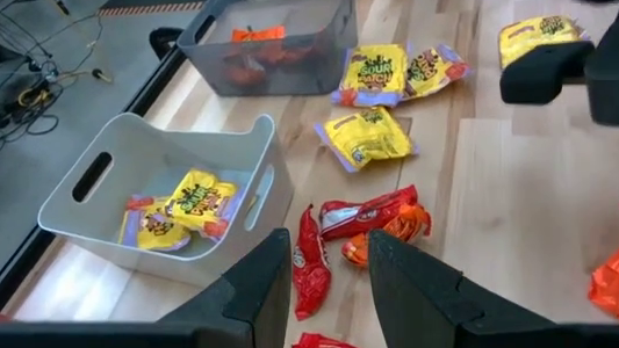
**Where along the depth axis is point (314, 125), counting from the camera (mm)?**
407mm

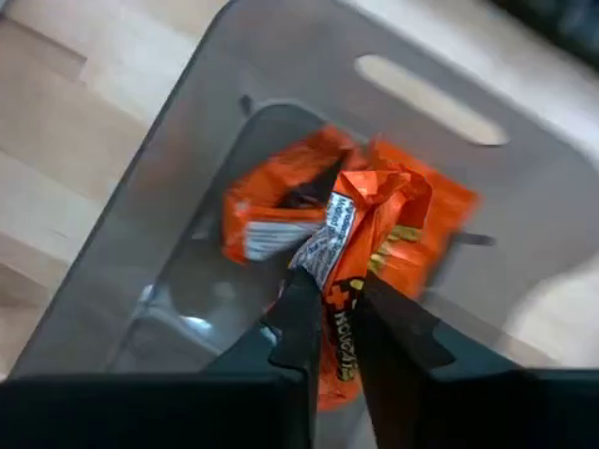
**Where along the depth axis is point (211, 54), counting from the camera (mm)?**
119mm

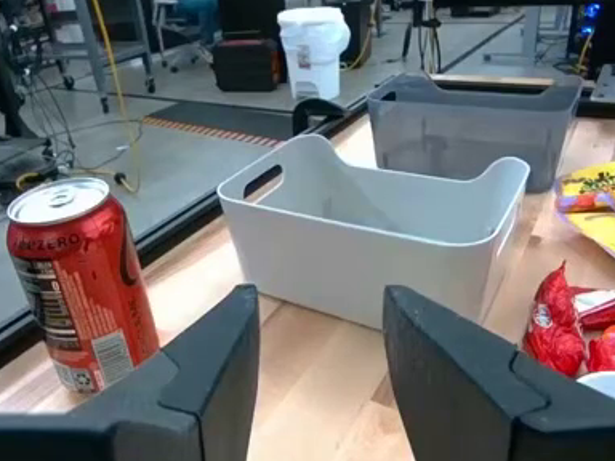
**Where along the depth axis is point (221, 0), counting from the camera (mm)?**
4322mm

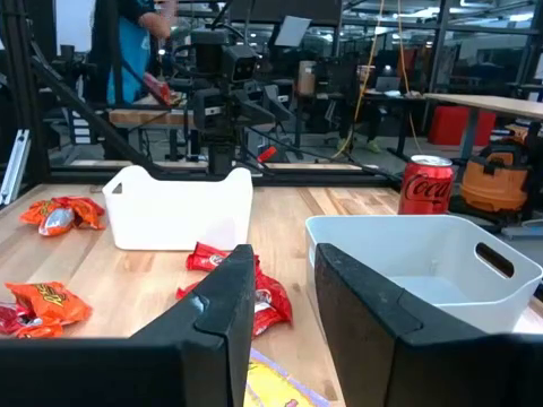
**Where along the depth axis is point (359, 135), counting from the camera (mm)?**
4480mm

